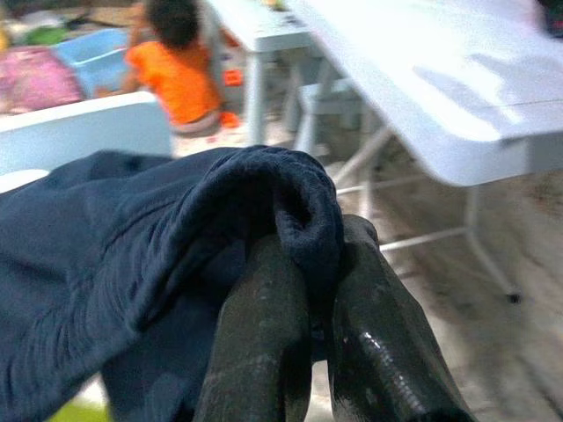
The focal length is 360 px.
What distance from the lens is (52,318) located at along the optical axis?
12.5cm

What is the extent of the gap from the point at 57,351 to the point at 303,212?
0.342 ft

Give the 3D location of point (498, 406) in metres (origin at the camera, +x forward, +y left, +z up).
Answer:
(0.794, -0.479, -0.440)

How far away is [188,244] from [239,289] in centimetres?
2.9

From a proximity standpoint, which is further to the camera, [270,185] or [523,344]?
[523,344]

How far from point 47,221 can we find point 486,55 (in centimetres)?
42.2

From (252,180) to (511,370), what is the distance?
3.304ft

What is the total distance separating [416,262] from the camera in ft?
3.192

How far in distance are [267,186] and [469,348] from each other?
955 millimetres

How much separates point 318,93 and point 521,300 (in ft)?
2.487

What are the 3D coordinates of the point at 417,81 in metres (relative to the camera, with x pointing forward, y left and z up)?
(0.324, -0.121, 0.118)

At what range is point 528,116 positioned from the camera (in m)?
0.286

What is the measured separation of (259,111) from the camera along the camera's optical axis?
1037 mm

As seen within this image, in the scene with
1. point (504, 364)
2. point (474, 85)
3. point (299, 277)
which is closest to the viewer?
point (299, 277)

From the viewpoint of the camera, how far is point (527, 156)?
27.6 cm

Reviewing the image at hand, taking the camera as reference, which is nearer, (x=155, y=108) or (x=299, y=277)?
(x=299, y=277)

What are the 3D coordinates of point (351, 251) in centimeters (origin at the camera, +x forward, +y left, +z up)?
(7.1, -1.3, -0.8)

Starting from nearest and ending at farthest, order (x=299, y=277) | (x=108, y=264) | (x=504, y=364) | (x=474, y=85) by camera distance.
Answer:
(x=299, y=277) → (x=108, y=264) → (x=474, y=85) → (x=504, y=364)

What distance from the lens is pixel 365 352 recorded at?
0.184ft

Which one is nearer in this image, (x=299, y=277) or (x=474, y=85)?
(x=299, y=277)

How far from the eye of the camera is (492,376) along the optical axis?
0.823 meters

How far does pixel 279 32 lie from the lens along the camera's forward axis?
872 mm

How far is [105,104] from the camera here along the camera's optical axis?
391mm
